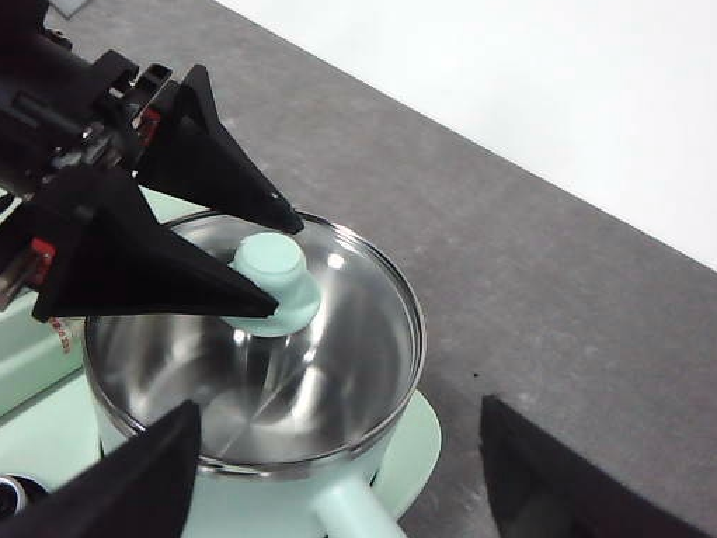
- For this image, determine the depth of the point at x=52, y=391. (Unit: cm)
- 34.8 centimetres
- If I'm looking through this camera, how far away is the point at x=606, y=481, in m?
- 0.090 metres
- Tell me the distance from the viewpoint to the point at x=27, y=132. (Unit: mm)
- 218 millimetres
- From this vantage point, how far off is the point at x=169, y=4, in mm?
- 865 millimetres
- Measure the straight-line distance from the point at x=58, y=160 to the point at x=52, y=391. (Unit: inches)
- 7.0 inches
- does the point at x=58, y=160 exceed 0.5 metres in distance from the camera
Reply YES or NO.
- NO
